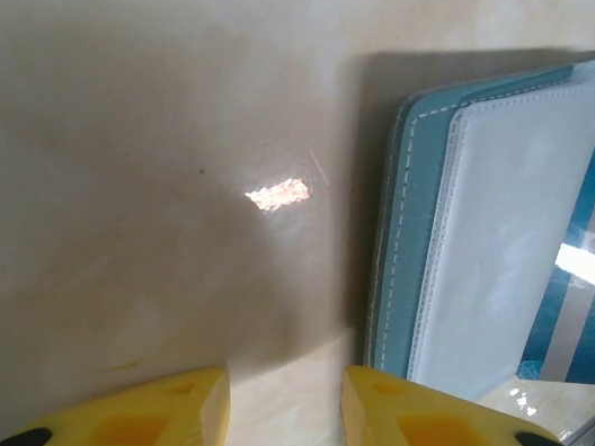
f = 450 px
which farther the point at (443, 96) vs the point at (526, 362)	The point at (526, 362)
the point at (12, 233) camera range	5.9 cm
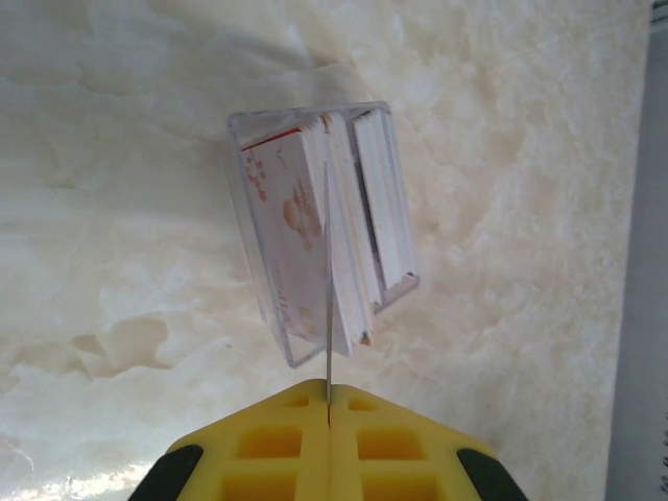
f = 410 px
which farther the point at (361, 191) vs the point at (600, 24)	The point at (600, 24)
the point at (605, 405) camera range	51.5 cm
